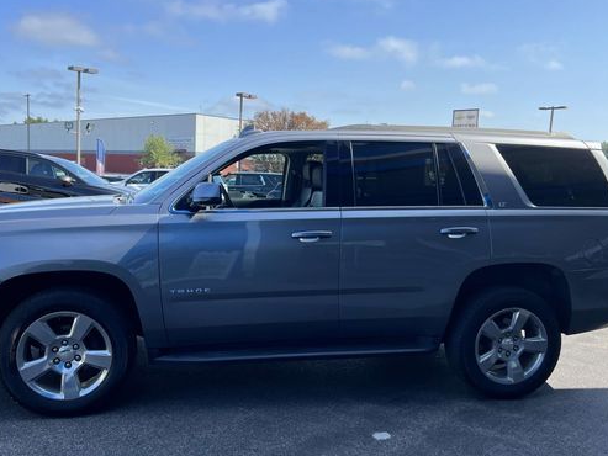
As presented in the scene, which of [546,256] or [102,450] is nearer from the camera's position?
[102,450]

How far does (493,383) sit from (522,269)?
2.93ft

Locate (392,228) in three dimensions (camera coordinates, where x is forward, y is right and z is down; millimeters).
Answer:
(4229, 623, 5)

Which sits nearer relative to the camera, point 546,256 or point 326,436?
point 326,436

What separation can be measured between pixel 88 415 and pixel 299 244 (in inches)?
72.3

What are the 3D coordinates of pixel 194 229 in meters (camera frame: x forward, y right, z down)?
(3.97, -0.73, 0.01)

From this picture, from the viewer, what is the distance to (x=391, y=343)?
14.4ft

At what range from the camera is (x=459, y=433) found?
3901mm

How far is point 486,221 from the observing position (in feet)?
14.3

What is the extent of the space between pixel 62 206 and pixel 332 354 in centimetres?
216

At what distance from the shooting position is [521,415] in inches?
167

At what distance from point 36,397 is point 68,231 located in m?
1.12

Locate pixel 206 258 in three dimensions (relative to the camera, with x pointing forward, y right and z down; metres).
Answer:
(3.95, -0.65, 0.20)

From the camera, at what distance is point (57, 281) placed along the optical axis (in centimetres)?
397

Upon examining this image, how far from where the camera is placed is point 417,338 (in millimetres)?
4464

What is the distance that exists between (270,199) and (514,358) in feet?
7.73

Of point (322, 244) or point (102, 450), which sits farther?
point (322, 244)

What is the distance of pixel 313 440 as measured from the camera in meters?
3.72

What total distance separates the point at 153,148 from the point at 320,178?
68.8 meters

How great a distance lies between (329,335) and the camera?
4267 millimetres

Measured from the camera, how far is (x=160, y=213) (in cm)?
399
